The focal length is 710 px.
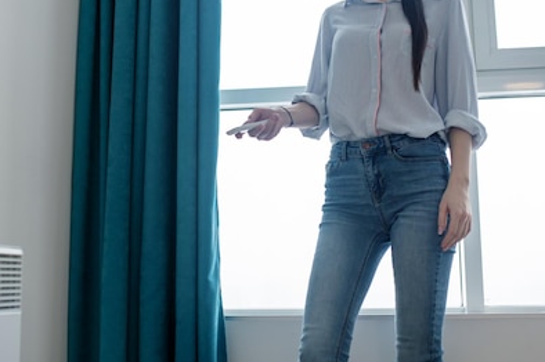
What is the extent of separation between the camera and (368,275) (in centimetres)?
146

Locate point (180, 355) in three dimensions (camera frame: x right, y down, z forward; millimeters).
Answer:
(-233, 441, 1806)

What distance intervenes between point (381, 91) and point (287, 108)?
0.68ft

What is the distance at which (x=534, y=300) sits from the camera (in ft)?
6.39

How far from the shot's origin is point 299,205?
2.05m

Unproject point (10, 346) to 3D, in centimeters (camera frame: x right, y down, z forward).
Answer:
(-52, 33, 142)

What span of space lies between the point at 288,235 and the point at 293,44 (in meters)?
0.57

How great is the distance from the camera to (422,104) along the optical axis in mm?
1475

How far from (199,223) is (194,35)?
1.68ft

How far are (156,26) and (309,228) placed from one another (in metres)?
0.71

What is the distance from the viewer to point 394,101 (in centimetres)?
147

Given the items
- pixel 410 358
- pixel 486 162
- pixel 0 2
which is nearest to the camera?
pixel 410 358

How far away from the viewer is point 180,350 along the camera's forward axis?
1.81 m

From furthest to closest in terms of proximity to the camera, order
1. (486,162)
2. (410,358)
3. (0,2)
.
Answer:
(486,162), (0,2), (410,358)

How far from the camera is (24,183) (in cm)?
178

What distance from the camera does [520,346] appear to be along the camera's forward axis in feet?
5.97

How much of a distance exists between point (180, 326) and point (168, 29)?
80 centimetres

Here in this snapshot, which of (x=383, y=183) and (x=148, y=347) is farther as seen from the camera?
(x=148, y=347)

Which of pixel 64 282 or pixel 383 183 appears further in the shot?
pixel 64 282

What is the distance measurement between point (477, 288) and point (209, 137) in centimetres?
82

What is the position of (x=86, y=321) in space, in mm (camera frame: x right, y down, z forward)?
(-502, 378, 1921)

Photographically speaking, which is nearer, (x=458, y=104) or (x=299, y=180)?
(x=458, y=104)

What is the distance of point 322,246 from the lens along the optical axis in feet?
4.78
